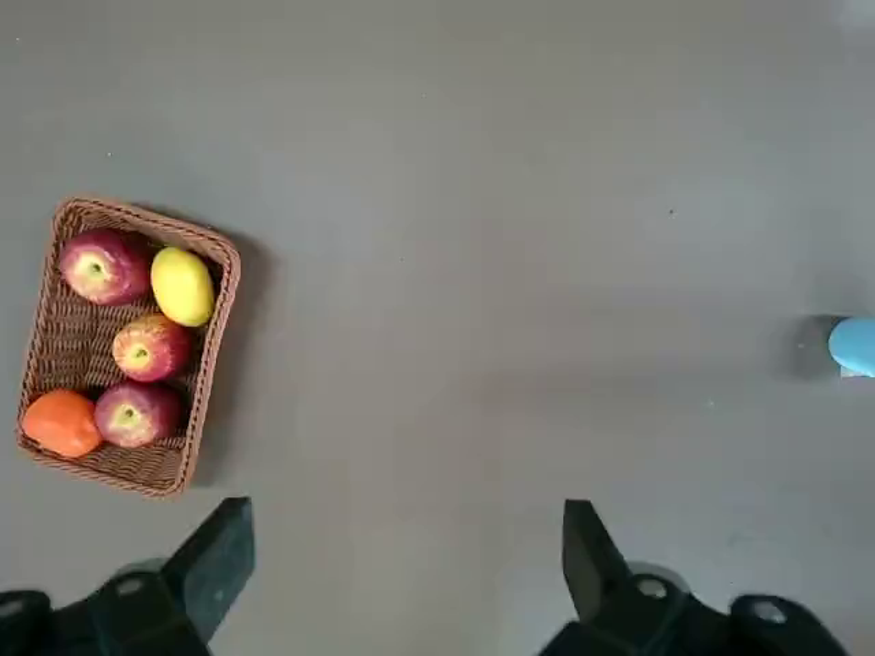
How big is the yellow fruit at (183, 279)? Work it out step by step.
Actual span ≈ 7.9 cm
Opposite edges: (183, 250), (183, 325)
Span in pixels = 325 - 250 = 75 px
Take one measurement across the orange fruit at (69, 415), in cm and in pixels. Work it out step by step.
Actual span ≈ 6.7 cm
Opposite edges: (52, 451), (80, 394)
Span in pixels = √((80 - 52)² + (451 - 394)²) = 64 px
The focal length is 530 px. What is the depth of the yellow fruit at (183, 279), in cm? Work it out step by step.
Depth = focal length · actual span / span in pixels = 530 · 7.9 / 75 = 55.8 cm
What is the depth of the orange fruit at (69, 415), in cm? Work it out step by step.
Depth = focal length · actual span / span in pixels = 530 · 6.7 / 64 = 55.5 cm
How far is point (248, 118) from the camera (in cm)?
57.7
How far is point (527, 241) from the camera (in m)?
0.59
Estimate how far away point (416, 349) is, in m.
0.61
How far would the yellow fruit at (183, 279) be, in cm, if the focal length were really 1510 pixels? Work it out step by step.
Depth = focal length · actual span / span in pixels = 1510 · 7.9 / 75 = 159.1 cm
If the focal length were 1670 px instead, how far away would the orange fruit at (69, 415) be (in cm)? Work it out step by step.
Depth = focal length · actual span / span in pixels = 1670 · 6.7 / 64 = 174.8 cm
